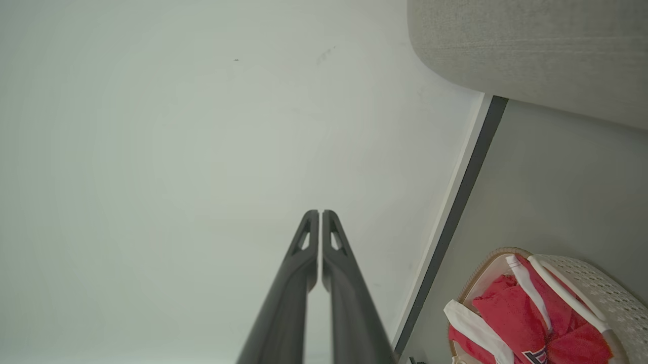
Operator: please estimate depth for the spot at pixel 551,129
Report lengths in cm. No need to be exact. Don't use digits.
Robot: forty-four centimetres
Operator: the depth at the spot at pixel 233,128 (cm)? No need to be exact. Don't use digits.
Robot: fifty-one centimetres
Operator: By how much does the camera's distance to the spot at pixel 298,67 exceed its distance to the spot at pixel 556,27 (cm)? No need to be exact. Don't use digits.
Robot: thirty-three centimetres
